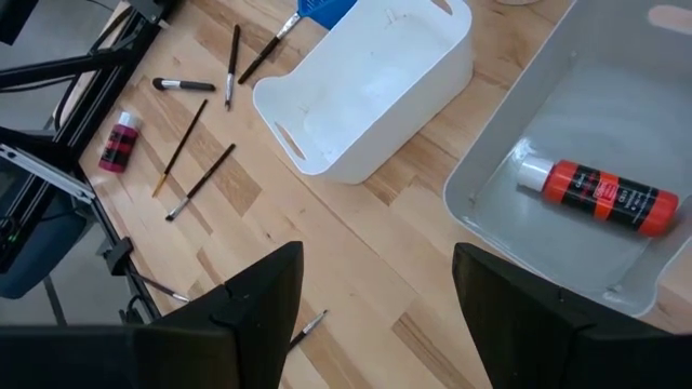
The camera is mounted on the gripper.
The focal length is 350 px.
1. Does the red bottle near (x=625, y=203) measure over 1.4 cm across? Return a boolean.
true
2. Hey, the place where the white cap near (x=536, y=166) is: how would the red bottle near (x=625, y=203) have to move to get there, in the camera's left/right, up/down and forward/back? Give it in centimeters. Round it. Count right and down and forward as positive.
[-4, -3, 4]
